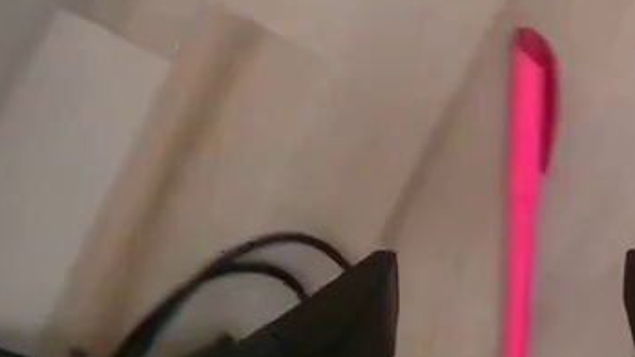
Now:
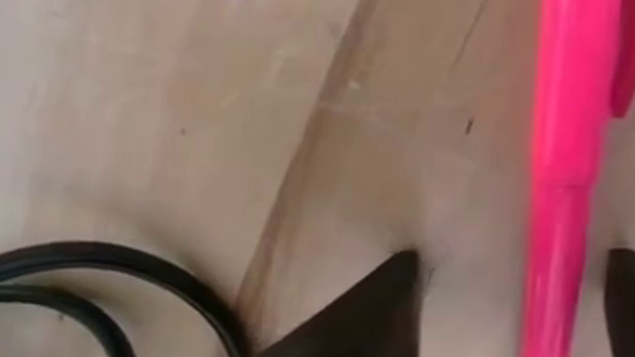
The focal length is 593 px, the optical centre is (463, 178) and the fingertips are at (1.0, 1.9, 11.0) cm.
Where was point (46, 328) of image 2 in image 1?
[259, 288]
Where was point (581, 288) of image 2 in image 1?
[533, 254]
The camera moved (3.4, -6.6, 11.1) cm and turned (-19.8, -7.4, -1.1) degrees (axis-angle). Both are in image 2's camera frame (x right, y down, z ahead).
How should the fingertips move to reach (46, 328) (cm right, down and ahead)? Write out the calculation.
Match in image 1: (259, 288)
Lens distortion: small
Corrected for the turn = (259, 288) rotated by (19.8, 7.4, 1.1) degrees = (342, 77)
Disparity in x = 342 − 46 = 296 px
Pixels from centre = 342 − 463 = -121 px
Depth = (focal length × move right − pixels from centre × move ahead) / disparity = (593 × 3.4 − (-121) × 11.1) / 296 = (2016.2 − (-1343.1)) / 296 = 3359.3 / 296 = 11.3 cm
Right of the camera = (x − centre x) × depth / focal length = (46 − 463) × 11.3 / 593 = -7.9 cm
Down from the camera = (y − centre y) × depth / focal length = (328 − 178) × 11.3 / 593 = 2.9 cm
From the fingertips = (right, down, depth) − fingertips = (-7.9, 2.9, 11.3) − (1.0, 1.9, 11.0) = (-8.9, 1.0, 0.3) cm
Is that point where the fingertips would close? no
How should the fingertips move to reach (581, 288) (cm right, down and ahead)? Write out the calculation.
Match in image 1: (533, 254)
Lens distortion: small
Corrected for the turn = (533, 254) rotated by (19.8, 7.4, 1.1) degrees = (615, 48)
Disparity in y = 48 − 288 = -240 px
Pixels from centre = 48 − 178 = -130 px
Depth = (focal length × move down − pixels from centre × move ahead) / disparity = (593 × (-6.6) − (-130) × 11.1) / (-240) = (-3913.8 − (-1443)) / (-240) = -2470.8 / (-240) = 10.3 cm
Right of the camera = (x − centre x) × depth / focal length = (581 − 463) × 10.3 / 593 = 2.0 cm
Down from the camera = (y − centre y) × depth / focal length = (288 − 178) × 10.3 / 593 = 1.9 cm
From the fingertips = (right, down, depth) − fingertips = (2.0, 1.9, 10.3) − (1.0, 1.9, 11.0) = (1.0, 0.0, -0.7) cm
Is that point where the fingertips would close? yes
